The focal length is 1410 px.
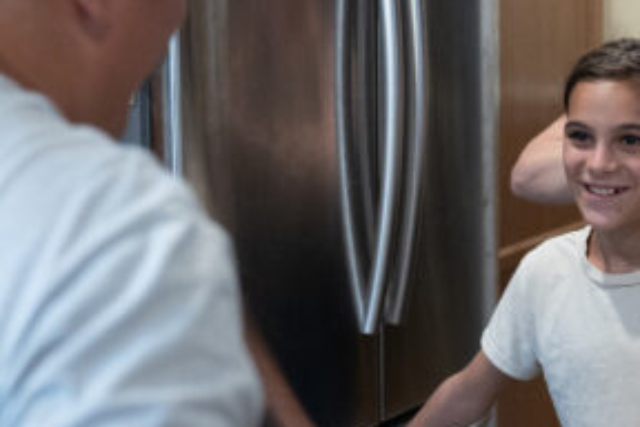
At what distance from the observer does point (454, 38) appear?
2.28m

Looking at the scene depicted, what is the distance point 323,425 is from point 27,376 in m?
1.50

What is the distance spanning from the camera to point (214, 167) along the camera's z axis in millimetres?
1821

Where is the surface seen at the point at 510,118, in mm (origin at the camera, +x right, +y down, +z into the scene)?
(370, -184, 2739)

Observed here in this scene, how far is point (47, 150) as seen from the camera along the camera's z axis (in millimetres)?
617

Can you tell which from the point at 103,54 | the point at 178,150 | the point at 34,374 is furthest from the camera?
the point at 178,150

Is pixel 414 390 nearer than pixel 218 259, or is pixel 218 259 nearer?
pixel 218 259

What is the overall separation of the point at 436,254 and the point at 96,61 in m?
1.57

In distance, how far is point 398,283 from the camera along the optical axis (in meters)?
2.11

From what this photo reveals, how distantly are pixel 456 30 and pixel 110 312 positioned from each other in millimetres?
1776

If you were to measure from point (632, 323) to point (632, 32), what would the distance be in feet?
5.52

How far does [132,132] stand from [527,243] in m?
1.21

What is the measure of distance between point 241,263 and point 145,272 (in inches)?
51.1

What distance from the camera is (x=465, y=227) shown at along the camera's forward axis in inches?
91.2

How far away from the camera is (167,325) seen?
0.57 m

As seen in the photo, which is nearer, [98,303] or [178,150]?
[98,303]

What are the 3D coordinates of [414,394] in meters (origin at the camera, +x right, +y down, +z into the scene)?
(0.15, 0.28, 2.22)

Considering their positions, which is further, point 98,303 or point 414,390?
point 414,390

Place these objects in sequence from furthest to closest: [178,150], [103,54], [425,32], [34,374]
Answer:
1. [425,32]
2. [178,150]
3. [103,54]
4. [34,374]

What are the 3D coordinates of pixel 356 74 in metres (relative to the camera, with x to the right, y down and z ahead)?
(0.05, -0.20, 2.03)

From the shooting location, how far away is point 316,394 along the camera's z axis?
2.02 m

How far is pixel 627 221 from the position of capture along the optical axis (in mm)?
1568

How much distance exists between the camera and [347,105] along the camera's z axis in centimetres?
201
